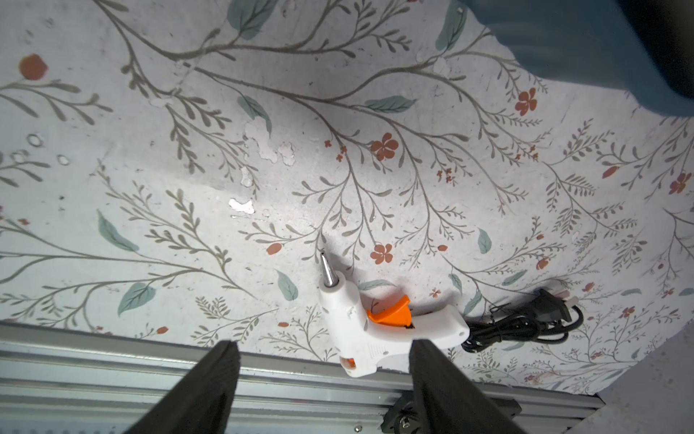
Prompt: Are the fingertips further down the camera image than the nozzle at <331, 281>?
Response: Yes.

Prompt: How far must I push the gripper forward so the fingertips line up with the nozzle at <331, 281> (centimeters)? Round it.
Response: 7 centimeters.

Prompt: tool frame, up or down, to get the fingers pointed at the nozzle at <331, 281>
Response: Down.

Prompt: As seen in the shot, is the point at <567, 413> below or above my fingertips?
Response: Below.

